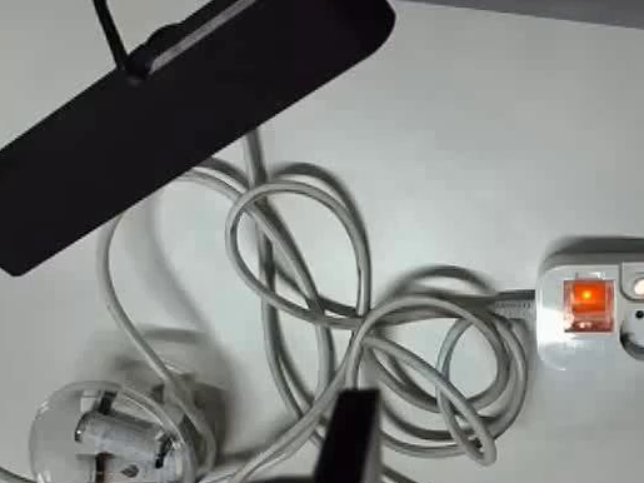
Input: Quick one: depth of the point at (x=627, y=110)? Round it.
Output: ~0.59m
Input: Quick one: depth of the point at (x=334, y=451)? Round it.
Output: ~0.13m
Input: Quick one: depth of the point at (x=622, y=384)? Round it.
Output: ~0.63m
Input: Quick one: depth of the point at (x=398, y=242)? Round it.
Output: ~0.65m
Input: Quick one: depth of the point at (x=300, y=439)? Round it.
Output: ~0.67m
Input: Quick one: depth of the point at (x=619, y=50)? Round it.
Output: ~0.58m
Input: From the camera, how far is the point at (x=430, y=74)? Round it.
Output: ~0.62m
